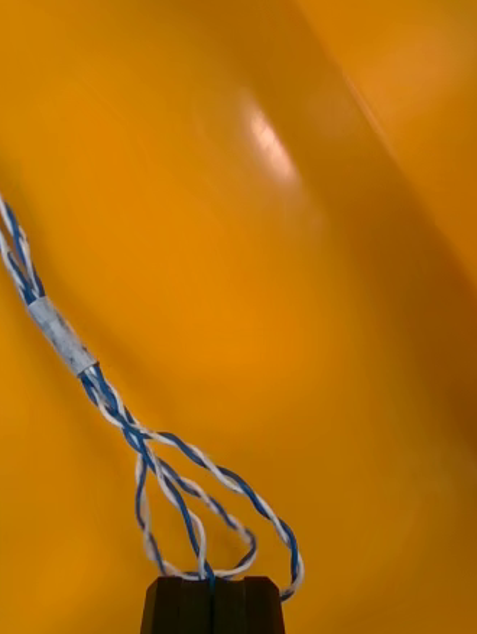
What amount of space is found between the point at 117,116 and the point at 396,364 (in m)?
0.094

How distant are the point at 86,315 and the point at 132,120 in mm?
49

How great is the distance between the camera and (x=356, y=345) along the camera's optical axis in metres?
0.147

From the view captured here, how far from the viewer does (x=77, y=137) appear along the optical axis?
136 millimetres

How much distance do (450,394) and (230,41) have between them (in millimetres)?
108

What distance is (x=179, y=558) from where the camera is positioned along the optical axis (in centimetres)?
13.7

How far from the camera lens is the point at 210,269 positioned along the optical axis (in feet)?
0.463

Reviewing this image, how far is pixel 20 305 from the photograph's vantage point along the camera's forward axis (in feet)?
0.435

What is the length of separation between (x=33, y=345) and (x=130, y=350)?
23 millimetres

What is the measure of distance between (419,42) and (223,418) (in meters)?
0.096

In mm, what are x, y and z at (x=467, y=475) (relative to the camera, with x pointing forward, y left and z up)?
(152, -60, -42)

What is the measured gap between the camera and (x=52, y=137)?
0.135m

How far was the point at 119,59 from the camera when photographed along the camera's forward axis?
0.456 feet

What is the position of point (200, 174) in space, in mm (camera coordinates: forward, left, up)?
(141, 10, 36)

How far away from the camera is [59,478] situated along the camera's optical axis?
0.133m

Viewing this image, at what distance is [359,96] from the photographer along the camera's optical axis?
150 millimetres

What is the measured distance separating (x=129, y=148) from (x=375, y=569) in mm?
123

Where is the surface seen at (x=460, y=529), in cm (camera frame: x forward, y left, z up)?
(15.1, -5.8, -5.6)
